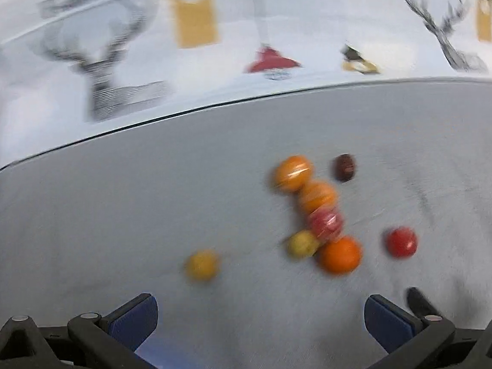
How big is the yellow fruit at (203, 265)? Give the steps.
True size: about 3.1 cm
Edge pixels: (185, 265), (219, 265)
Size in pixels = 219 - 185 = 34 px
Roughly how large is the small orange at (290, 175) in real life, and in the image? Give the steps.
True size: about 4.1 cm
Edge pixels: (278, 188), (307, 159)
Size in pixels = sqrt((307 - 278)^2 + (188 - 159)^2) = 41 px
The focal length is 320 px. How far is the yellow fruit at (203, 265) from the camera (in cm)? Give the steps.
Depth = focal length * true size / size in pixels = 320 * 3.1 / 34 = 29.2 cm
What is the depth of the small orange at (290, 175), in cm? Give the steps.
Depth = focal length * true size / size in pixels = 320 * 4.1 / 41 = 32.0 cm
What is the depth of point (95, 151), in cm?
35.1
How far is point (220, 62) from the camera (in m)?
0.419
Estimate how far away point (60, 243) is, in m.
0.292
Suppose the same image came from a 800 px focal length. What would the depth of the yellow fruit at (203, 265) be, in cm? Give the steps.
Depth = focal length * true size / size in pixels = 800 * 3.1 / 34 = 72.9 cm
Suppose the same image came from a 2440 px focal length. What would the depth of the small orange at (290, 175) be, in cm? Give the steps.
Depth = focal length * true size / size in pixels = 2440 * 4.1 / 41 = 244.0 cm
